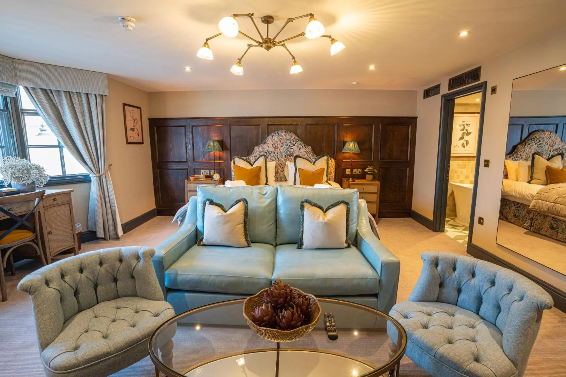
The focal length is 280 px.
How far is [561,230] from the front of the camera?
245 cm

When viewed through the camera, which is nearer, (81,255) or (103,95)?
(81,255)

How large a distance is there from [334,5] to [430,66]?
84.7 inches

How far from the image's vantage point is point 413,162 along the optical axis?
17.5ft

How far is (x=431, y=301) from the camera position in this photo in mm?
1788

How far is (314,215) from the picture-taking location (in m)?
2.46

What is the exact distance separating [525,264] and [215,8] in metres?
3.64

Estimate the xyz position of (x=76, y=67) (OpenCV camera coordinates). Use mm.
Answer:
(-2632, -1549, 3631)

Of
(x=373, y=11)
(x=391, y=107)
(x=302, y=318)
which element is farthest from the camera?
(x=391, y=107)

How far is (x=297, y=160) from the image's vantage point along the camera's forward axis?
16.2ft

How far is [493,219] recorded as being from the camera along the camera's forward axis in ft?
10.7

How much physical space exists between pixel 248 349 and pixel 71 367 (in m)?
0.81

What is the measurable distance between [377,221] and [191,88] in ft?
13.5

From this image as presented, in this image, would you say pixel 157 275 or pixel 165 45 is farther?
pixel 165 45

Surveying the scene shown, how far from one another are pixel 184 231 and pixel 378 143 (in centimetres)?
399

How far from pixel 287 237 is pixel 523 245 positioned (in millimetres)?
2364

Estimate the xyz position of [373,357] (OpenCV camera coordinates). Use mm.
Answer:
(421, 789, 1328)

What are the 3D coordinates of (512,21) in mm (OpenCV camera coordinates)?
(1833, -1338, 2277)

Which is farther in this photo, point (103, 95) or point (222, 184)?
point (222, 184)

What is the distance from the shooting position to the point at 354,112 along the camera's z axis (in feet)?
17.3

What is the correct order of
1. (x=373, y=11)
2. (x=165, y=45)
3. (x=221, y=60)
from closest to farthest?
1. (x=373, y=11)
2. (x=165, y=45)
3. (x=221, y=60)

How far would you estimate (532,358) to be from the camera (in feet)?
6.25

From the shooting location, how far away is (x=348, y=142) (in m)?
4.98
